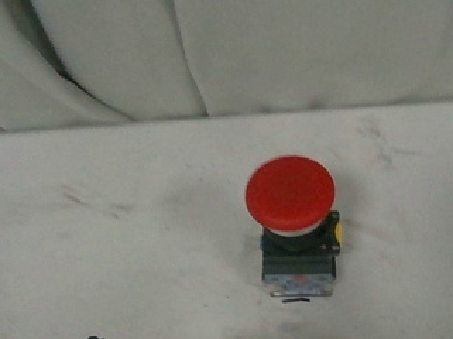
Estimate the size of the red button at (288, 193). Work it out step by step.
True size ≈ 3.7 cm
Edges: (246, 193), (333, 193)
Size in pixels = 333 - 246 = 87 px
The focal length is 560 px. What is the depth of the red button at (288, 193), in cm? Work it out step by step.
Distance = focal length × true size / size in pixels = 560 × 3.7 / 87 = 23.8 cm
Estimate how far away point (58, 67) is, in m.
0.314
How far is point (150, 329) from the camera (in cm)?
29.0
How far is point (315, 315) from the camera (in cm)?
28.4
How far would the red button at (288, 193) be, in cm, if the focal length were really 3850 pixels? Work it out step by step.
Distance = focal length × true size / size in pixels = 3850 × 3.7 / 87 = 163.7 cm
